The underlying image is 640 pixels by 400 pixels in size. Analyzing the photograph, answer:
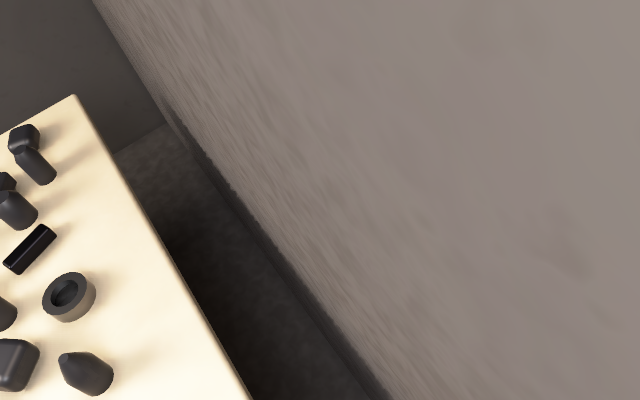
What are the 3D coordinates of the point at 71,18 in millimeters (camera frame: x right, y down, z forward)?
(-971, -709, 2097)

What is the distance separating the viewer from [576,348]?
244 mm

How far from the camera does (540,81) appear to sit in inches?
6.35

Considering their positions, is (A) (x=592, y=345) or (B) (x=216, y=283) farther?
(B) (x=216, y=283)

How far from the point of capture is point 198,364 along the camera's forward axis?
1028mm

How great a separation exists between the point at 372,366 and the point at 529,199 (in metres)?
0.895

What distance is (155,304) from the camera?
44.48 inches

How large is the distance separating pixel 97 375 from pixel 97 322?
0.157m

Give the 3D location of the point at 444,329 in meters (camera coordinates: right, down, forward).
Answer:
(0.098, 0.102, 0.421)

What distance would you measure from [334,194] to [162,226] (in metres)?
1.890

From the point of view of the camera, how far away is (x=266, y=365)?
178.3cm

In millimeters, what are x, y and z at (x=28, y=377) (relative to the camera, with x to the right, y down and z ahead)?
(-582, 354, 1071)

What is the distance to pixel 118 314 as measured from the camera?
113.5cm

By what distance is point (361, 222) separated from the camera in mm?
451

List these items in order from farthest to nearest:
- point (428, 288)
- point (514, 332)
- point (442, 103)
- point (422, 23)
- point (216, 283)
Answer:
point (216, 283) → point (428, 288) → point (514, 332) → point (442, 103) → point (422, 23)

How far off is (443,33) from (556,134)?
53mm

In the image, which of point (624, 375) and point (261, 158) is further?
point (261, 158)

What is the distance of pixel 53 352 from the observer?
3.653 ft

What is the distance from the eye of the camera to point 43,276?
1241 mm

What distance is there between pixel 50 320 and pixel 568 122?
123.2 cm

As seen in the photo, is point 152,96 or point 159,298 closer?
point 159,298

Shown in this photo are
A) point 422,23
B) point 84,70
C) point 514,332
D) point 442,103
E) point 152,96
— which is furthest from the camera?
point 152,96

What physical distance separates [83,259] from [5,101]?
1.267 meters
